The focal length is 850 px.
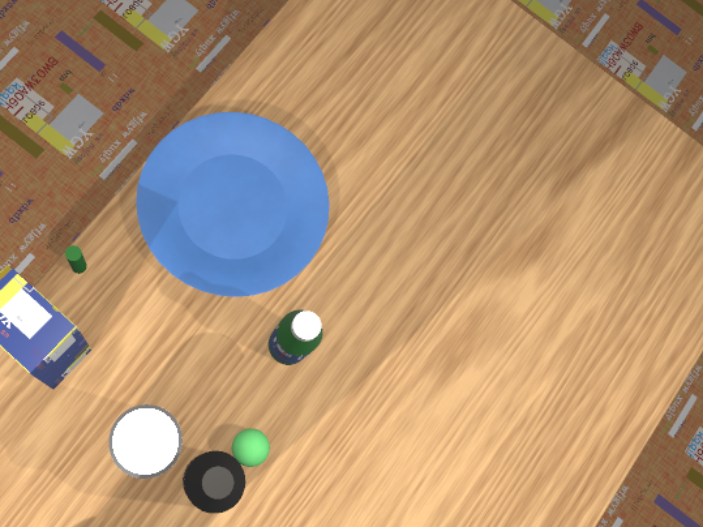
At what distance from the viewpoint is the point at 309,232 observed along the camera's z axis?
1029 mm

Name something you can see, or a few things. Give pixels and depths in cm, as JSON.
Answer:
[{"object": "bottle", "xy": [295, 337], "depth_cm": 87.8}, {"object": "can", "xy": [145, 441], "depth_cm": 84.1}, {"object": "plate", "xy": [232, 204], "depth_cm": 102.9}]

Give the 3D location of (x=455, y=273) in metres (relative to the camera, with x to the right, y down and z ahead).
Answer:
(0.129, 0.012, 1.072)

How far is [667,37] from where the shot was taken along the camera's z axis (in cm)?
235.3

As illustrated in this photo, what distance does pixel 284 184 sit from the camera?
104.7 cm

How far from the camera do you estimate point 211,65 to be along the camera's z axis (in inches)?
81.33

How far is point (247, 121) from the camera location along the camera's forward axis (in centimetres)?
104.3

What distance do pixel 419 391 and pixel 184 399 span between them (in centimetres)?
28.0

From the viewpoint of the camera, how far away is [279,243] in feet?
3.37

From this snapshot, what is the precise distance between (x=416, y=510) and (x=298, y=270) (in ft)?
1.02

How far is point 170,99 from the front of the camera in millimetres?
2023

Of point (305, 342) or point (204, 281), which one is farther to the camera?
point (204, 281)

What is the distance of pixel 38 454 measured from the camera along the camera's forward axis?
0.92 meters

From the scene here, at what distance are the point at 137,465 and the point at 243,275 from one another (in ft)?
0.87

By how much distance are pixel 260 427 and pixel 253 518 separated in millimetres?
102

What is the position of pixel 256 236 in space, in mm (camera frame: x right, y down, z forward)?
(-116, -32, 1025)

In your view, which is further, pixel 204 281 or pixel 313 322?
pixel 204 281
